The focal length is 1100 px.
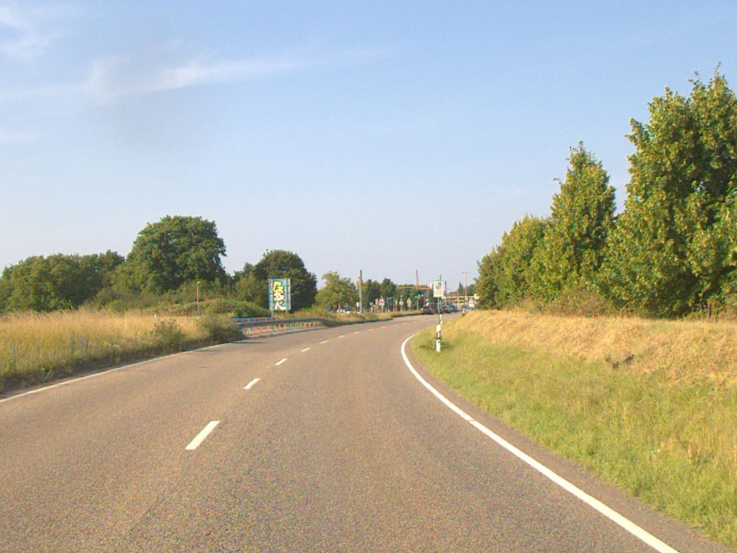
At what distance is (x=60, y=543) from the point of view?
6926 mm

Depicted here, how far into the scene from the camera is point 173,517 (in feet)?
25.8

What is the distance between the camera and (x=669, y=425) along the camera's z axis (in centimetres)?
1224

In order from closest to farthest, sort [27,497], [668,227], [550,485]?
[27,497], [550,485], [668,227]

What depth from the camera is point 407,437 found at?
13268 mm

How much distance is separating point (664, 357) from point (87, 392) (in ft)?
32.1

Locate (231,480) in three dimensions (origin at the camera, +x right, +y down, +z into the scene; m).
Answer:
(-1.21, 1.72, 9.68)

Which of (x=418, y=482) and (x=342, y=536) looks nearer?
(x=342, y=536)

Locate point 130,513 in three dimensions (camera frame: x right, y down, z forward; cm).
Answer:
(-176, 167, 806)

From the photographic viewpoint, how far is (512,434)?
540 inches

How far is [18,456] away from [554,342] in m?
13.5

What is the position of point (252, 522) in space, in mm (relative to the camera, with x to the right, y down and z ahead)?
(-834, 1683, 7822)

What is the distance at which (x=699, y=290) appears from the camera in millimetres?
23452

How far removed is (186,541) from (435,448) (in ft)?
17.8

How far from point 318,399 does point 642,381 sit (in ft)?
19.5

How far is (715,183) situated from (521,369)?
7158 mm

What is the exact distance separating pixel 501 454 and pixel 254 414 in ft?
16.0

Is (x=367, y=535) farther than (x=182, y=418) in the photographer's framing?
No

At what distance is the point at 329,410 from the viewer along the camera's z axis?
16.6 meters

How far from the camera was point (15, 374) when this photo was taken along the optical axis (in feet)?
67.2

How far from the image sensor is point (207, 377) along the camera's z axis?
23.7 meters

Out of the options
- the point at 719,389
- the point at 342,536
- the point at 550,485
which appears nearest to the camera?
the point at 342,536

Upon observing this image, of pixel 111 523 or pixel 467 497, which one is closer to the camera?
pixel 111 523
